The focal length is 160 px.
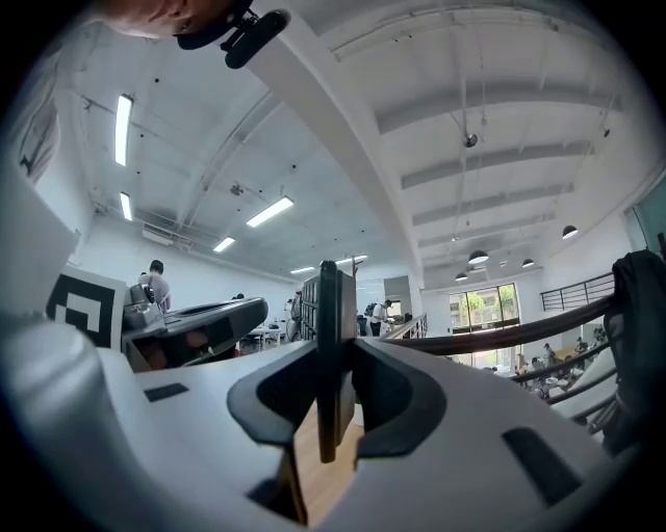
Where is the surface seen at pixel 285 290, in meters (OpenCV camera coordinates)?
(-2.394, 1.216, 7.178)

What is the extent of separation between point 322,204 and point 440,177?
2.819 m

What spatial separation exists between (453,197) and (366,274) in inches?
153.88

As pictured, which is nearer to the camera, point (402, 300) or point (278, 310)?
point (402, 300)

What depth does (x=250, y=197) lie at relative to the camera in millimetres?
3374

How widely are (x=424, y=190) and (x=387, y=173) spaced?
1.301 meters

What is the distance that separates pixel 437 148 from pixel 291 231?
4.537 metres

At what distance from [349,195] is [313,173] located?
41.44 inches

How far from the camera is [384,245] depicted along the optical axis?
5960 millimetres

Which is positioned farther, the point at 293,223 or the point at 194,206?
the point at 293,223

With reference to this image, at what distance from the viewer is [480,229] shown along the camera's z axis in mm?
4159

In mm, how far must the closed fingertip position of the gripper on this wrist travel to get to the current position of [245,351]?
5353

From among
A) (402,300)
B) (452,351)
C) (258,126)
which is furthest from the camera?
(402,300)

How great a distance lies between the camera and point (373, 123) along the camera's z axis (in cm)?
177.1

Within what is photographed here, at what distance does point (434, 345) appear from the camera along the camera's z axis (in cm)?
64.5

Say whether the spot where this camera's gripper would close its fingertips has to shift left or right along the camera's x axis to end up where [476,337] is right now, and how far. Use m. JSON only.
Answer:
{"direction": "right", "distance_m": 0.682}

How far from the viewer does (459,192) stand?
316.8cm

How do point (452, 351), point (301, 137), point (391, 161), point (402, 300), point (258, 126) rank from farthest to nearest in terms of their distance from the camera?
point (402, 300) > point (391, 161) > point (301, 137) > point (258, 126) > point (452, 351)

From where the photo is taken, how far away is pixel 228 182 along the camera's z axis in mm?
2777

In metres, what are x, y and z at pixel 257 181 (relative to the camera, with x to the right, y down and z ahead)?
(-1.681, -1.787, 2.921)

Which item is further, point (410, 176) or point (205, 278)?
point (205, 278)

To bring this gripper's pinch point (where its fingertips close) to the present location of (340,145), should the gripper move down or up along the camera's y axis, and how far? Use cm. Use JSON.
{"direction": "up", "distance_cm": 81.0}

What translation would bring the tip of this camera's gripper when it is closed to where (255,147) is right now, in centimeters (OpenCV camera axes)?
(-137.8, -207.8, 204.0)

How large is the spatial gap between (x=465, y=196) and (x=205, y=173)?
232.78 inches

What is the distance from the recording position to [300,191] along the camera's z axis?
3377 millimetres

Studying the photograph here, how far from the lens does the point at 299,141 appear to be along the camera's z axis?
218.9 cm

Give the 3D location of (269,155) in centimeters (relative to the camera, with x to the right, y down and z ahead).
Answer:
(-120.7, -196.8, 235.9)
